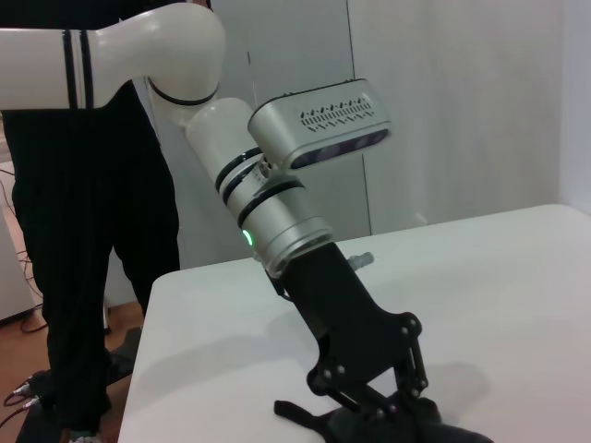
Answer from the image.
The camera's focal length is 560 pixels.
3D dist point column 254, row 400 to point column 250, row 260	11.4 in
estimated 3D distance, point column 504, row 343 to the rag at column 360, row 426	7.6 in
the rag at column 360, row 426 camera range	14.8 in
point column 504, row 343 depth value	19.8 in
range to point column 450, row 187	58.2 in
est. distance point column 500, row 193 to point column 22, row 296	72.8 in
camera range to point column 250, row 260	29.4 in
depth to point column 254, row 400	18.7 in
